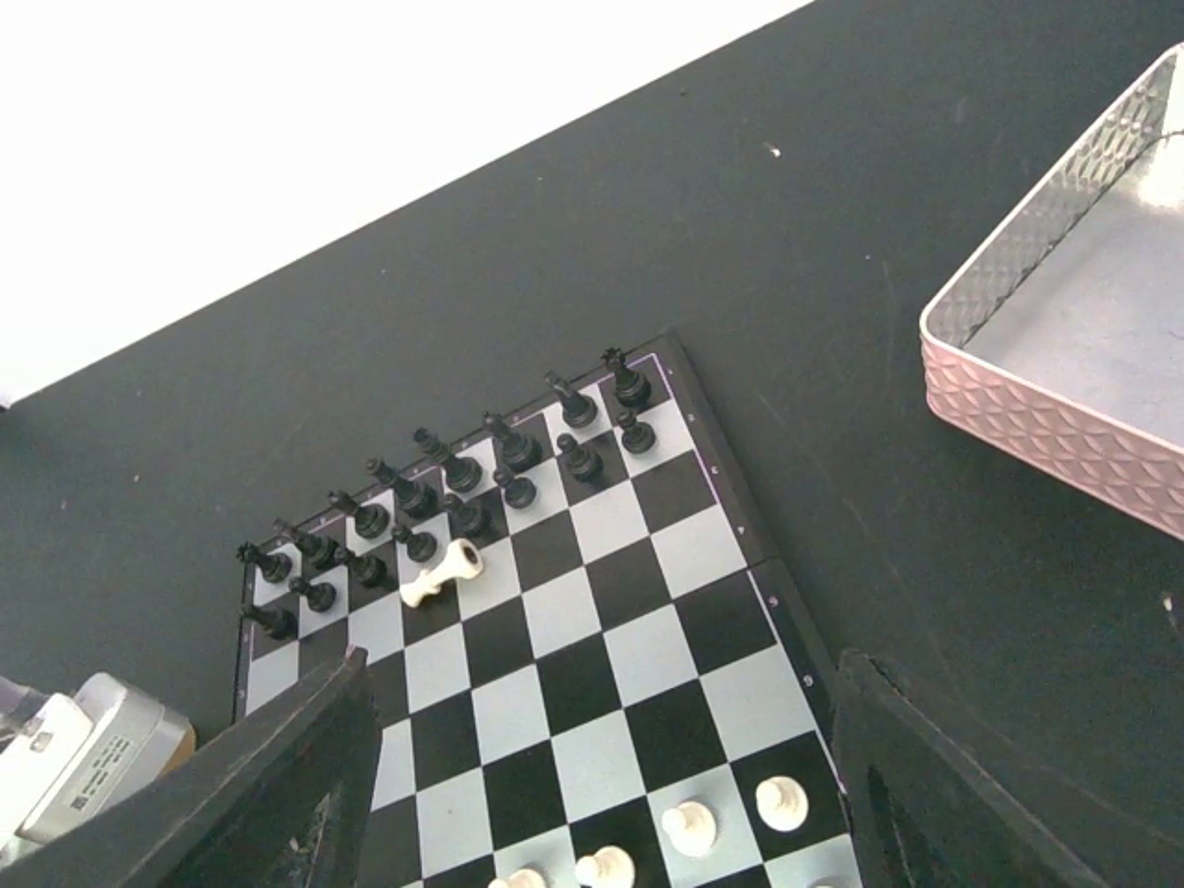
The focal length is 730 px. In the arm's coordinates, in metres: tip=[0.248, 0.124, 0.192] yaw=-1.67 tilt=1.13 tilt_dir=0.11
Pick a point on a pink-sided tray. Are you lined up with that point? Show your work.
Pink-sided tray: pixel (1064, 352)
Spot straight below the gripper: (831, 850)
Error right in the image ≈ 0.122 m
Error up in the image ≈ 0.170 m
Image right, in the arm's axes = (cos(yaw), sin(yaw)) = (cos(-1.67), sin(-1.67)) = (-0.099, -0.995)
Image up, in the arm's axes = (-sin(yaw), cos(yaw)) = (0.995, -0.099)
Move = error right * image right + error up * image up = 0.122 * (-0.099, -0.995) + 0.170 * (0.995, -0.099) = (0.157, -0.138) m
New position = tip + move = (0.248, 0.124) + (0.157, -0.138) = (0.405, -0.014) m
Distance to move = sqrt(0.157^2 + (-0.138)^2) = 0.209 m
Lined up (within 0.02 m)? 0.209 >= 0.02, so no
